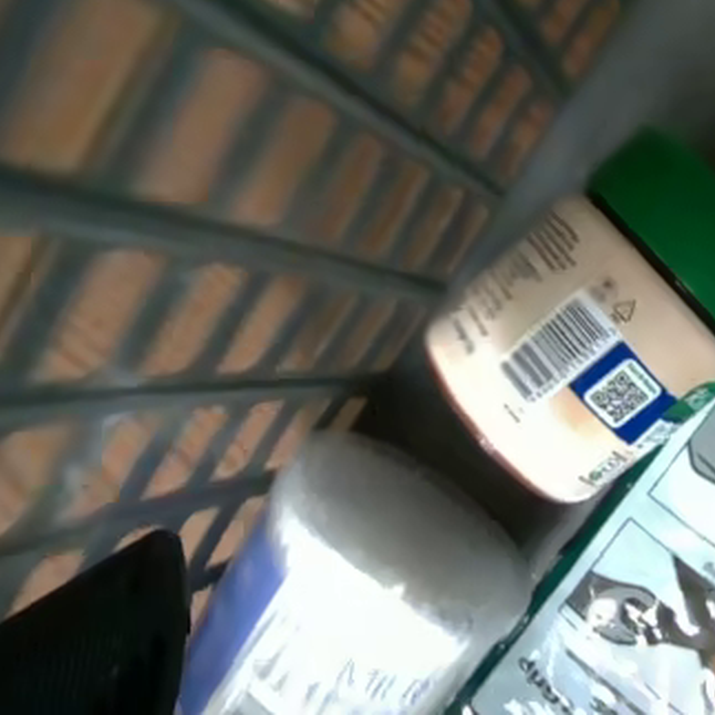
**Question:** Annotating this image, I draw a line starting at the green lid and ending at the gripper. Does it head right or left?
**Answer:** left

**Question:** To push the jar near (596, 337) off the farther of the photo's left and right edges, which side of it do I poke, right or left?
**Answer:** right

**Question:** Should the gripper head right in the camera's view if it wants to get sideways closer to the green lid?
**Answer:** yes

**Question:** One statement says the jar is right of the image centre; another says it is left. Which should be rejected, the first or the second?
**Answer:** the second

